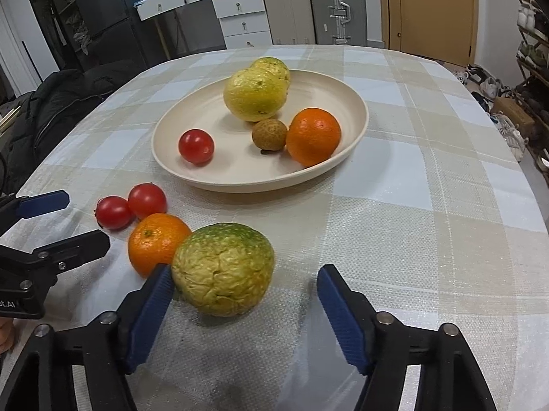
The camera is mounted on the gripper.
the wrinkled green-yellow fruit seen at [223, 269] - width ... 5 cm
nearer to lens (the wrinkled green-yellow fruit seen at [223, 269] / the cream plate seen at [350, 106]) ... The wrinkled green-yellow fruit
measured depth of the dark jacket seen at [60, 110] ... 58 cm
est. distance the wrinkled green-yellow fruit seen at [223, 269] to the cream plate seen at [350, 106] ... 19 cm
